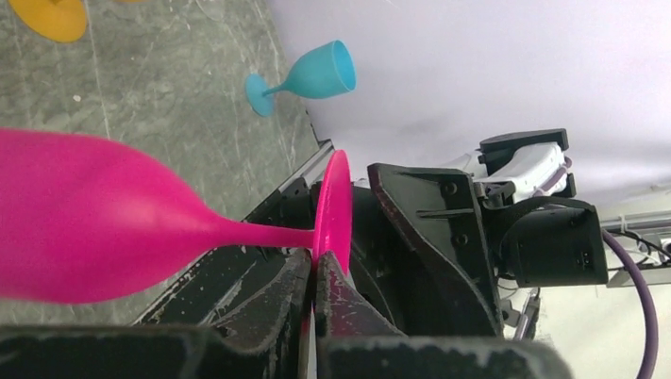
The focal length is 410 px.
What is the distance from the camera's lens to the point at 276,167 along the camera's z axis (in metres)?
0.722

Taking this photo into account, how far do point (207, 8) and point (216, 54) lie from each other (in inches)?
2.75

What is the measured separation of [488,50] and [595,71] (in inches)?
7.53

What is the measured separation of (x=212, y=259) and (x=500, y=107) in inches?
23.94

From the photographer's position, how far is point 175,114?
0.524 metres

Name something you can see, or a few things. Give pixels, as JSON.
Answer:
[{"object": "pink wine glass", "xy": [76, 222]}]

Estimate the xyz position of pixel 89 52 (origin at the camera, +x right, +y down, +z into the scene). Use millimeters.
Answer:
(-260, -145, 430)

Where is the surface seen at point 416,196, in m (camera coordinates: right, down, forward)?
(0.040, 0.004, 0.202)

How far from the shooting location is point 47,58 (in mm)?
388

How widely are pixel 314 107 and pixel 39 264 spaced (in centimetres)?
79.6

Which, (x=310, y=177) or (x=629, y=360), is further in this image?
(x=629, y=360)

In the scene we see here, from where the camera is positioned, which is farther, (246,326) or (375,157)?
(375,157)

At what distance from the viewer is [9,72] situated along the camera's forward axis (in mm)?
355

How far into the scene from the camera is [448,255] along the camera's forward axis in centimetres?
21.7

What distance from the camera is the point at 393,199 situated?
18.1cm

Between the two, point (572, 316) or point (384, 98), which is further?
point (572, 316)

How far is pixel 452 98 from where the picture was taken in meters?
0.816

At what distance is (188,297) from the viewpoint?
48.4 centimetres
